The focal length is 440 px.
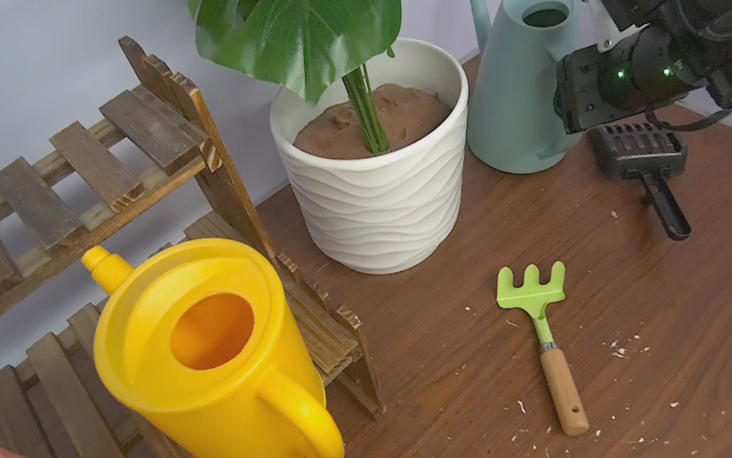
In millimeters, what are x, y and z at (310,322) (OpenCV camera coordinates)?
(-45, 72, 352)

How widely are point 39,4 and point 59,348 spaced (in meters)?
0.285

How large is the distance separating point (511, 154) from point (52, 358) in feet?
1.810

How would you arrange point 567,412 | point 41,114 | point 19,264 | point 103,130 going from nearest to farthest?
point 19,264
point 103,130
point 567,412
point 41,114

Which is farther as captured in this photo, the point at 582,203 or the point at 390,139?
the point at 582,203

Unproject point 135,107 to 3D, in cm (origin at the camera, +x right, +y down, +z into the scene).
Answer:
(-15.6, -7.4, 31.8)

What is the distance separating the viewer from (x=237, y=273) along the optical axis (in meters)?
0.232

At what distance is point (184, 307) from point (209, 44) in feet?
0.485

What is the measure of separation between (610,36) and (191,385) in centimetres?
42.1

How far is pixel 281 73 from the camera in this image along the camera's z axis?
10.59 inches

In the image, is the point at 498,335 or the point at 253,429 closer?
the point at 253,429

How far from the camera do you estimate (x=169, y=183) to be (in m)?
0.291

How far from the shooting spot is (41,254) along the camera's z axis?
260mm

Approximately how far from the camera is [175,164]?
28.5cm

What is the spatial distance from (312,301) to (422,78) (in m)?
0.313

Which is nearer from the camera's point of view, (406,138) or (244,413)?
(244,413)

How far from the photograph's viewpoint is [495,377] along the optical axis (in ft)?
1.539

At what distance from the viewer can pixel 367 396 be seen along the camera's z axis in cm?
44.7

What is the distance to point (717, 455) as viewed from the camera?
1.269ft

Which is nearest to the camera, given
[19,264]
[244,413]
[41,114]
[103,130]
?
[244,413]

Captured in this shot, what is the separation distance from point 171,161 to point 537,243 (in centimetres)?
46.4

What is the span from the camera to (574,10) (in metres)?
0.513

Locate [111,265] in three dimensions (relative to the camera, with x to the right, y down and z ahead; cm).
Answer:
(-15.3, 2.2, 26.7)
